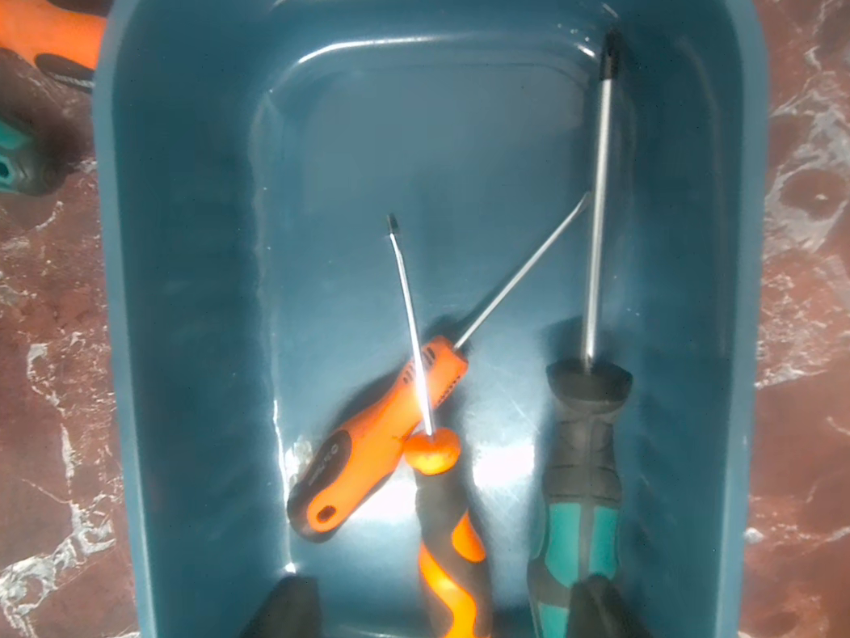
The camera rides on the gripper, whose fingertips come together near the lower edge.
The gap from the gripper tips to the black-and-teal screwdriver handle at pixel [579, 489] is around 9 cm.
In the gripper's forward direction, the gap from the tips to the orange-handled screwdriver at pixel [456, 573] measures 7 cm.
